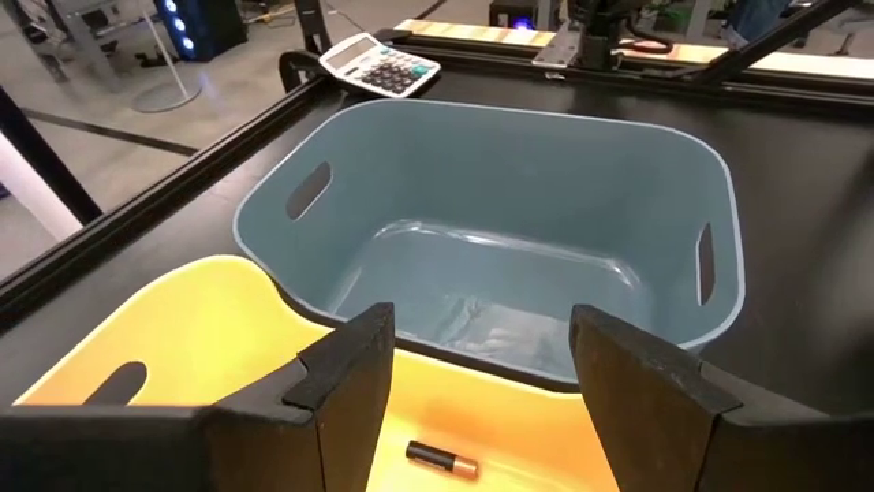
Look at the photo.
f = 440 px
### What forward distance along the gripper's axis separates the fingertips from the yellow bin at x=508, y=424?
9.5 cm.

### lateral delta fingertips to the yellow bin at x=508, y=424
Right 2.6 cm.

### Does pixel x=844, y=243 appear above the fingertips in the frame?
Yes.

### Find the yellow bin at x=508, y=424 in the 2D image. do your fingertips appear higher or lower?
Higher.

